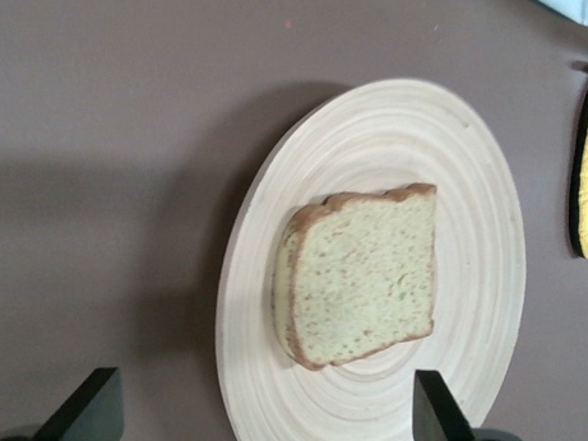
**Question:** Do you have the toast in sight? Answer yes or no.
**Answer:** yes

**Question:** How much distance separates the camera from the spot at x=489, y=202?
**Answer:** roughly 41.1 centimeters

